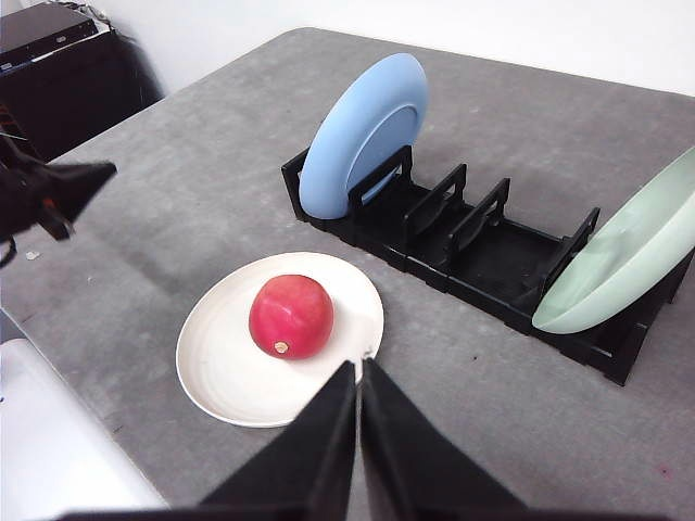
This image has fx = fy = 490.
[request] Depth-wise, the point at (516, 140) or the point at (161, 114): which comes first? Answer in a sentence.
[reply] It looks like the point at (516, 140) is nearer.
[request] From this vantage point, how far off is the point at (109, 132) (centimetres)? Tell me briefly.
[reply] 87.8 cm or so.
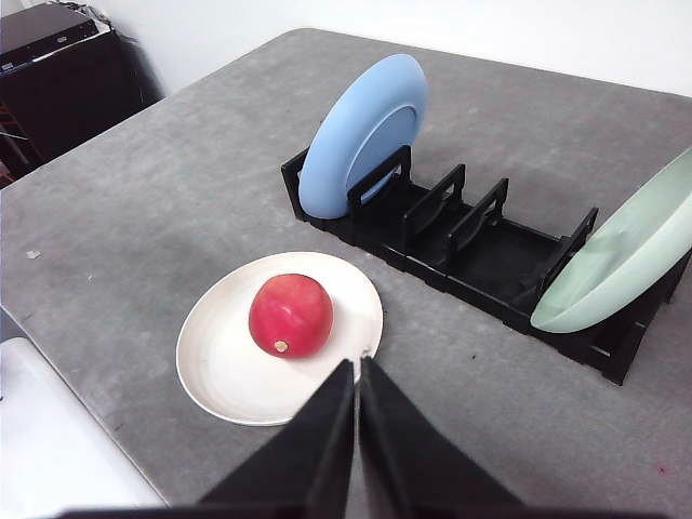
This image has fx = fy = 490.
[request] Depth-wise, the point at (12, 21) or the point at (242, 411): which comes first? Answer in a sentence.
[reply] It looks like the point at (242, 411) is nearer.
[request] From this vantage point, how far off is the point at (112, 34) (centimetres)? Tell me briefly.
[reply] 165.2 cm or so.
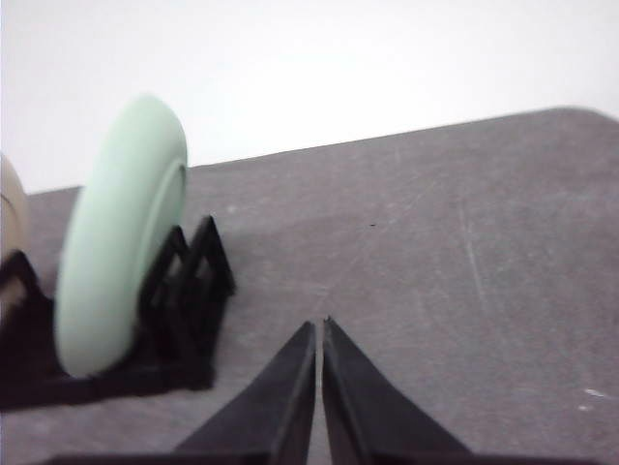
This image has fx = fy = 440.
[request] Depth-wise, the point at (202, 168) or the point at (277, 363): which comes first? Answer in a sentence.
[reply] It looks like the point at (277, 363) is nearer.
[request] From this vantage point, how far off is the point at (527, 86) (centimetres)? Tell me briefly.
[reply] 67.2 cm or so.
